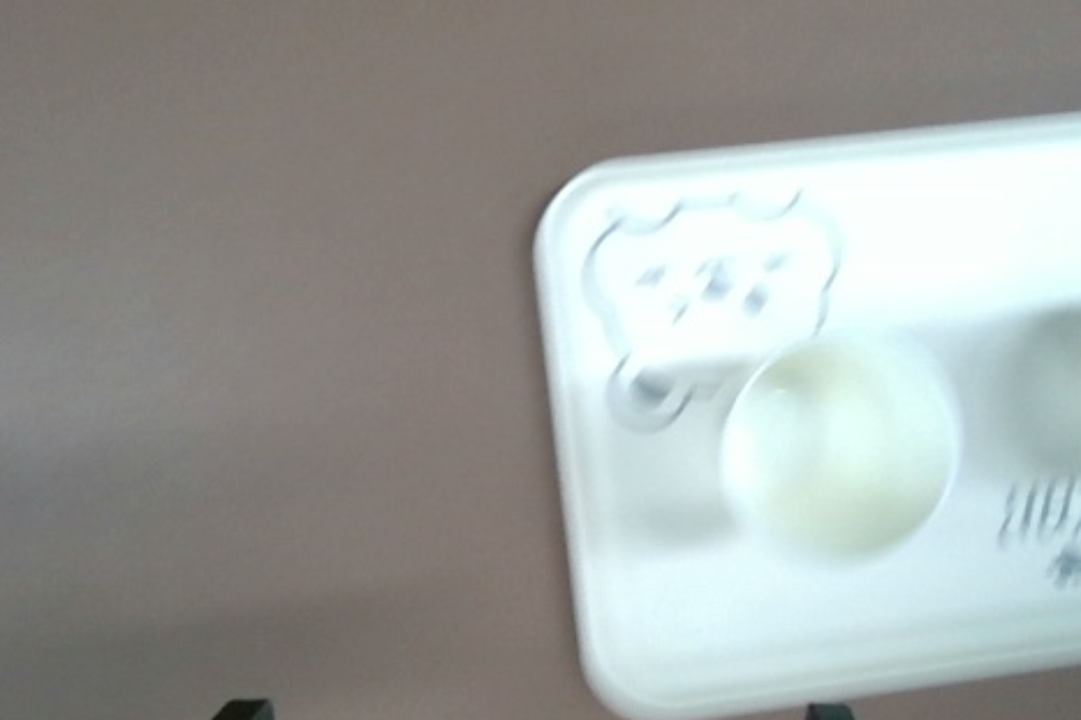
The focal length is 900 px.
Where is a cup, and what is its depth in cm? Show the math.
Position in the image: (843, 427)
Endpoints: (721, 446), (959, 446)
Apparent span = 959 - 721 = 238 px
Actual span ≈ 9.1 cm
Distance from the camera = focal length × actual span / apparent span = 900 × 9.1 / 238 = 34.4 cm
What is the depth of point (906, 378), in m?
0.360
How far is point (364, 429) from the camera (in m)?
0.358
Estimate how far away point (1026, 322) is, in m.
0.372
